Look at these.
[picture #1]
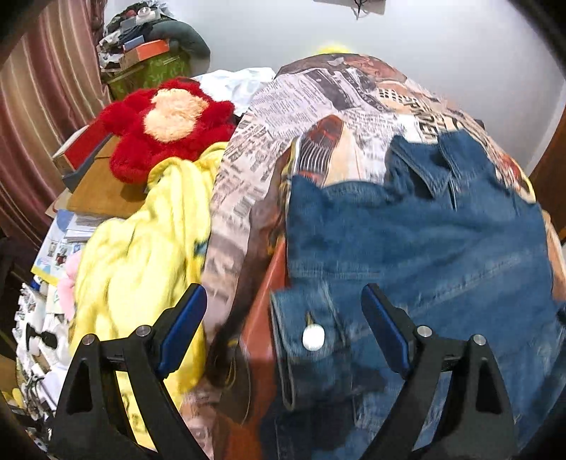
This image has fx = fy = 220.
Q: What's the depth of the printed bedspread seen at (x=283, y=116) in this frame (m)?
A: approximately 0.378 meters
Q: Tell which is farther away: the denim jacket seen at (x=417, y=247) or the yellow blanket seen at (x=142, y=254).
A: the denim jacket
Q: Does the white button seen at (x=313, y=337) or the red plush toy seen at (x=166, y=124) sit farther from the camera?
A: the red plush toy
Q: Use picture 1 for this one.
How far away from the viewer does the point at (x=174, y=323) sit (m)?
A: approximately 0.074 meters
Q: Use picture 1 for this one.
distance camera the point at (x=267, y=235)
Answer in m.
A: approximately 0.234 meters
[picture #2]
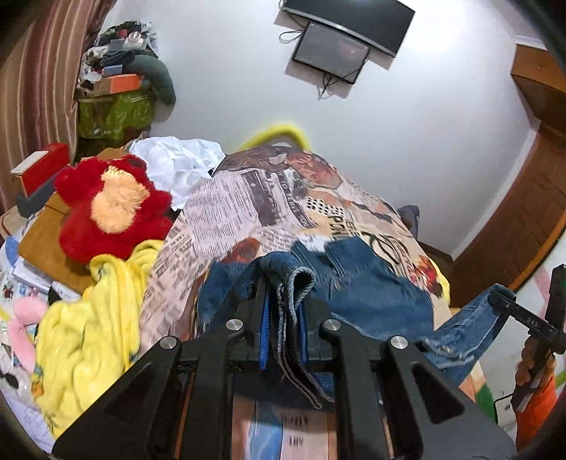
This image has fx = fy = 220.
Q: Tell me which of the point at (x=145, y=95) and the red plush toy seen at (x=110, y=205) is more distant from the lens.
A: the point at (x=145, y=95)
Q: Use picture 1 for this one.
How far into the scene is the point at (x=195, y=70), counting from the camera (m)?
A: approximately 1.208 meters
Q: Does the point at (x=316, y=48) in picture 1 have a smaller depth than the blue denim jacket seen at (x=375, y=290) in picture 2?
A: nope
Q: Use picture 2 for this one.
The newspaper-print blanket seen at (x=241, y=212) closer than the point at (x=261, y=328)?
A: nope
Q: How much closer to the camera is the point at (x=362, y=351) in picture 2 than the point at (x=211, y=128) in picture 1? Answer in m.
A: 0.331 meters
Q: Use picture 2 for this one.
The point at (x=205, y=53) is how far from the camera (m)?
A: approximately 1.016 meters
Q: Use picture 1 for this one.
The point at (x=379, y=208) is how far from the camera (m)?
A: approximately 0.247 meters
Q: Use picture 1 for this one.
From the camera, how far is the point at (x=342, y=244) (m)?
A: approximately 0.216 meters
